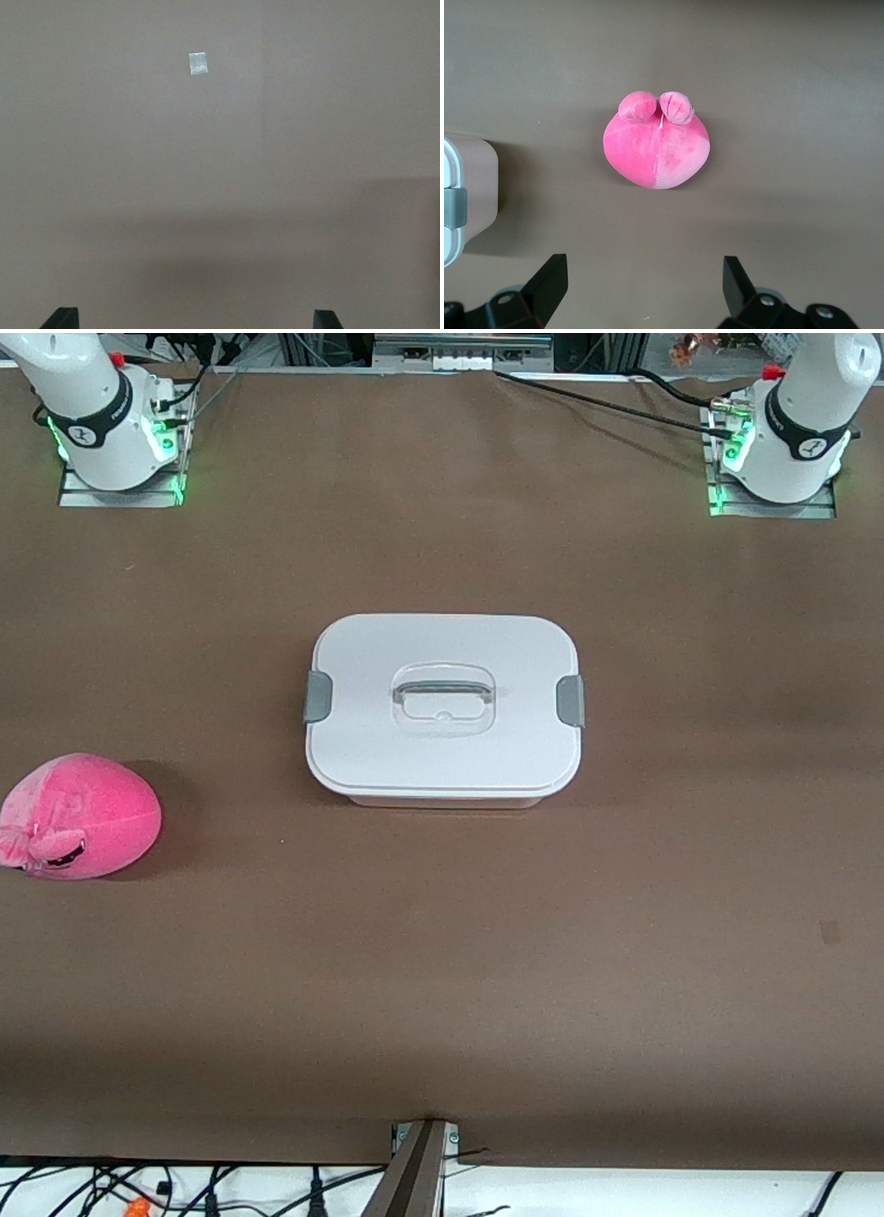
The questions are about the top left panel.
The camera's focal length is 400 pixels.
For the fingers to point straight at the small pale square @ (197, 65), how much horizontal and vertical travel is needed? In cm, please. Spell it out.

left three centimetres; up seventeen centimetres

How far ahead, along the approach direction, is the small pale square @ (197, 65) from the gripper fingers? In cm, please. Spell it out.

forty-one centimetres

